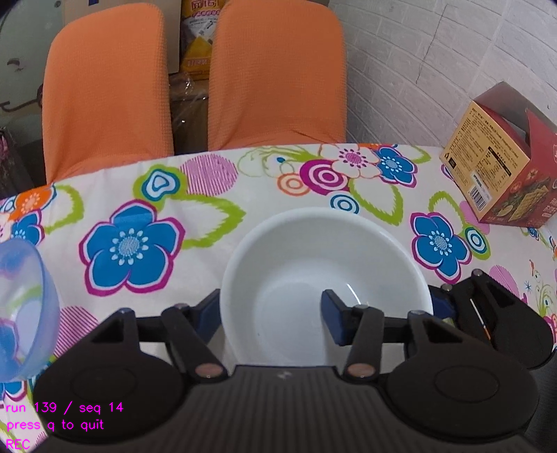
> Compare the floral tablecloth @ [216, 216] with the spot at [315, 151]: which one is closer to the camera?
The floral tablecloth @ [216, 216] is in front.
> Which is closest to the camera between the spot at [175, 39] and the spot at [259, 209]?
The spot at [259, 209] is the nearer one.
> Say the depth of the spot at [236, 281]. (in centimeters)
13.0 cm.
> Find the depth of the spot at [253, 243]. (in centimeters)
Around 13.7 cm.
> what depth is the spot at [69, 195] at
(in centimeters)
That's 18.4 cm.
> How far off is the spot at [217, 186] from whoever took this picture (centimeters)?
About 22.2 cm.
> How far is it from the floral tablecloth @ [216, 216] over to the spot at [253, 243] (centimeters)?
That's roughly 7.8 cm.
